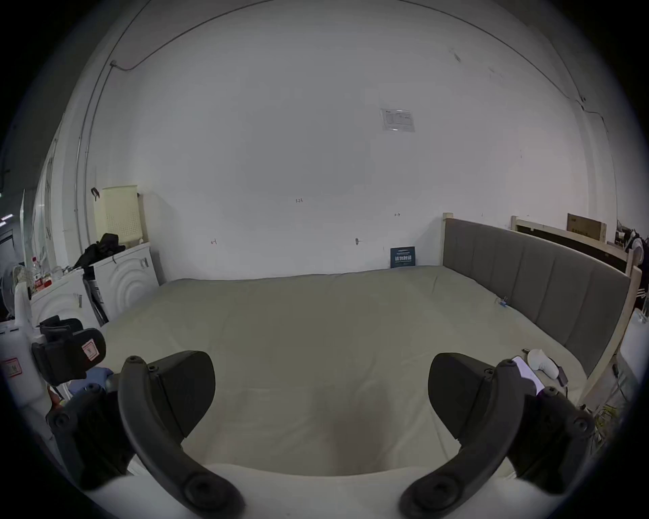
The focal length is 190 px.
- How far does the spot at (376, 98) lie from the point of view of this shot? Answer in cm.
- 92.8 cm
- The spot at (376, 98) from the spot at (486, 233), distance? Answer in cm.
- 104.1 cm
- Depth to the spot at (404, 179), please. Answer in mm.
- 1084 mm
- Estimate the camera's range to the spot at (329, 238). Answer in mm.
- 1193 mm
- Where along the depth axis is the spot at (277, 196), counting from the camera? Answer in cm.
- 111.9 cm
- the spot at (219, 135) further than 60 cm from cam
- Yes
